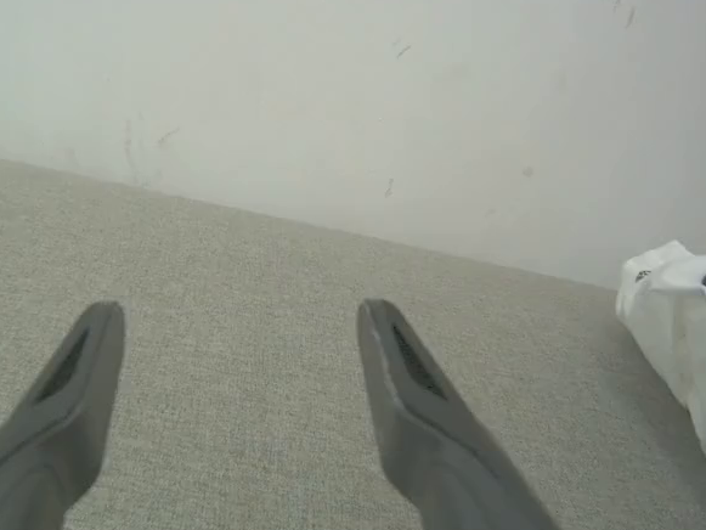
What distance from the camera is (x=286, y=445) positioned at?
249 mm

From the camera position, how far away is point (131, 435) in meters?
0.230

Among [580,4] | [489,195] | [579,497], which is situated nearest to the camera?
[579,497]

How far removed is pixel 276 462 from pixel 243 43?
1.338 ft

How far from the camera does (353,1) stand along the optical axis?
517 millimetres

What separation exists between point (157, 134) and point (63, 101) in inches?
3.77

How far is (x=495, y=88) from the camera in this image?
1.859 ft

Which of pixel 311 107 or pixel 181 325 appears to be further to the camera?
pixel 311 107

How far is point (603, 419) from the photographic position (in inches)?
13.04

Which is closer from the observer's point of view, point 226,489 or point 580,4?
point 226,489

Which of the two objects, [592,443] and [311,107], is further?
[311,107]

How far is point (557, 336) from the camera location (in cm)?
40.2

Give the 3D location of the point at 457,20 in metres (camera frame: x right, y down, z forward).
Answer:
(0.090, -0.213, 0.532)

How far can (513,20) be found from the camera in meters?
0.535

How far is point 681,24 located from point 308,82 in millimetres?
326

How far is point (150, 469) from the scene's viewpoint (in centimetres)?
22.1

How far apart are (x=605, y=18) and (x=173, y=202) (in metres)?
0.402

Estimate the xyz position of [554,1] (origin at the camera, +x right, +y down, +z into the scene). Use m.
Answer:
(0.170, -0.224, 0.529)

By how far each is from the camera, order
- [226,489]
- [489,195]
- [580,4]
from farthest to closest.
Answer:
[489,195] > [580,4] > [226,489]

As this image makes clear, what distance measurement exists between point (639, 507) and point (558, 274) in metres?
0.415

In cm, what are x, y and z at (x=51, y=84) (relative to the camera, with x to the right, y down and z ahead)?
(-28.9, -17.3, 53.6)

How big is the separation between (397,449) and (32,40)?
0.572 m

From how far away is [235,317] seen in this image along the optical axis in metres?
0.313
